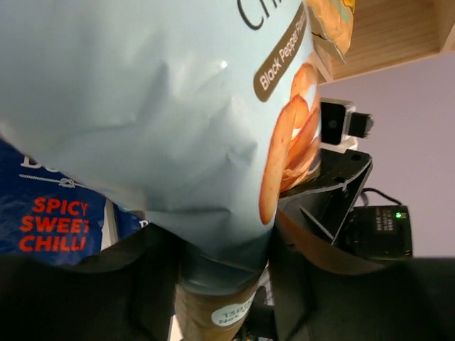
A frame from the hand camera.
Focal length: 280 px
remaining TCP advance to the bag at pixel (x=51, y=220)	4.3 centimetres
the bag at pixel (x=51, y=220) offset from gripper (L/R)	left: 15.6 centimetres
